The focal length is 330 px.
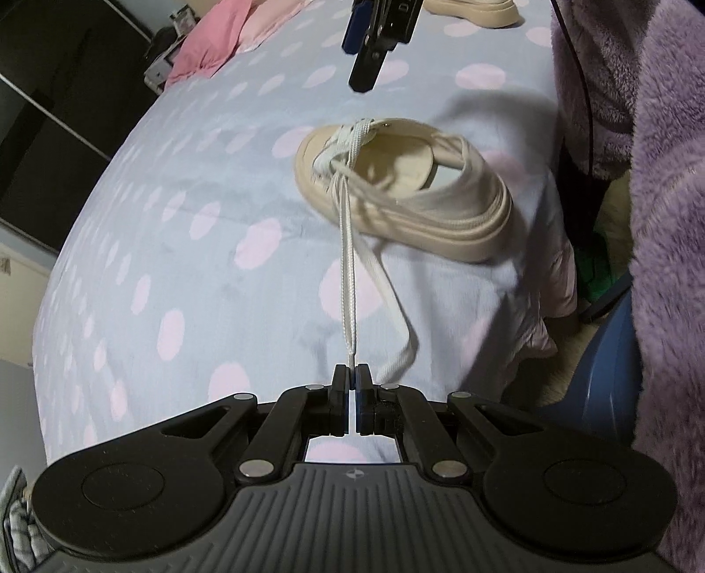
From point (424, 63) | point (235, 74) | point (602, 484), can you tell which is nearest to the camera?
point (602, 484)

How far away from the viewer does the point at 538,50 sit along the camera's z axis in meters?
0.33

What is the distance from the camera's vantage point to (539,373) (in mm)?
601

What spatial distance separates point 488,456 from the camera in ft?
0.21

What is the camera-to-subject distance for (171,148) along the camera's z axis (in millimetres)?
729

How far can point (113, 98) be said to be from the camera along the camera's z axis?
155.2 centimetres

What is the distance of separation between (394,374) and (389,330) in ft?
0.13

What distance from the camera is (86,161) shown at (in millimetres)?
1633

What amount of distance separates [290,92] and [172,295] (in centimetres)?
42.7

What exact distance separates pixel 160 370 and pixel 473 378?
39.9cm

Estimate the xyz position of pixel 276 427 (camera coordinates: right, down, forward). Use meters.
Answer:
(-0.020, 0.034, 0.080)

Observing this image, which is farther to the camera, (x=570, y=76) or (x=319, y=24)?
(x=319, y=24)

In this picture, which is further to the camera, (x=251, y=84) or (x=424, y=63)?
(x=251, y=84)

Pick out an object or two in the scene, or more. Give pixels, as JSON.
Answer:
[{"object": "cream shoe", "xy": [410, 194]}]

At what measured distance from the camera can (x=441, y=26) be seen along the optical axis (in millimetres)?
434

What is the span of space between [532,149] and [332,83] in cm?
36.0

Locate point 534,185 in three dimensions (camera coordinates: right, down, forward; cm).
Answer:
(18.2, -11.0, 28.2)

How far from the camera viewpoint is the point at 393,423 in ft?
0.35
